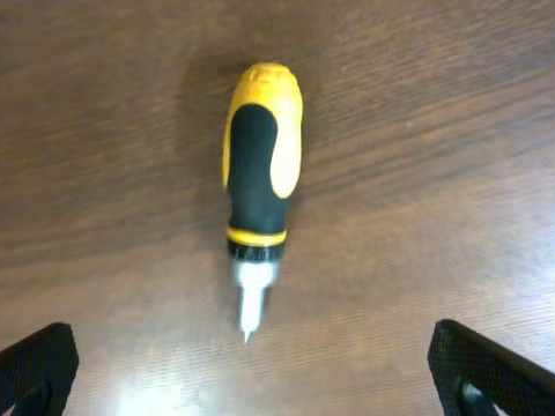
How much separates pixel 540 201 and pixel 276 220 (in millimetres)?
112

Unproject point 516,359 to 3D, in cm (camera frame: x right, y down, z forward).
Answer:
(4.4, 2.8, 7.2)

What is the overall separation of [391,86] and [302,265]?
3.35 inches

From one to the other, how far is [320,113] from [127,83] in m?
0.084

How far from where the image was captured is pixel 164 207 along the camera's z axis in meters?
0.170

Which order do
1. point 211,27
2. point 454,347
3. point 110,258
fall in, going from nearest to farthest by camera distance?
point 454,347 < point 211,27 < point 110,258

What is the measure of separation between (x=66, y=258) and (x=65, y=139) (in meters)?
0.058

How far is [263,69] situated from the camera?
0.131 metres

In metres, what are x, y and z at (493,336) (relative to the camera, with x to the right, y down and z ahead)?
(0.098, 0.059, 0.175)

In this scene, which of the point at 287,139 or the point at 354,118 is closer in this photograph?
the point at 287,139

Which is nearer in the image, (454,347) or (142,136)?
(454,347)

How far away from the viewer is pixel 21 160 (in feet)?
0.551

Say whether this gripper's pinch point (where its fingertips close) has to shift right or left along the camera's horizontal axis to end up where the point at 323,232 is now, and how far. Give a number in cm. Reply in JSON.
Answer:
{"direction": "right", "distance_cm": 2.7}

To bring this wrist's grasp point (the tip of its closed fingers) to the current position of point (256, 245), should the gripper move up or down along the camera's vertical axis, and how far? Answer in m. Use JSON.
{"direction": "up", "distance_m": 0.019}

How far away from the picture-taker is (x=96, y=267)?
17.7 centimetres

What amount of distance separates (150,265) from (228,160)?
2.80 inches

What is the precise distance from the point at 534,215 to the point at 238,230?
0.410ft

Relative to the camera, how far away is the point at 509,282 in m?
0.170

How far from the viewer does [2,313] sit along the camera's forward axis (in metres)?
0.184

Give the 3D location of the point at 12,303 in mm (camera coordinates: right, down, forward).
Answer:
(-136, 49, 183)

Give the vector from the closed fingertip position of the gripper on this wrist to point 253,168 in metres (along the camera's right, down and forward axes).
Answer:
(-0.002, -0.048, 0.040)

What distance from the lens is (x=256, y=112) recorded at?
0.130 metres

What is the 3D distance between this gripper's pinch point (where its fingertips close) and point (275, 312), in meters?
0.084

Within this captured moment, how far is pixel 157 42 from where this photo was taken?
0.511 feet

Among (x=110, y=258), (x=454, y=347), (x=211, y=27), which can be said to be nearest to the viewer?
(x=454, y=347)

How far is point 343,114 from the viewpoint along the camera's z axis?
159 mm
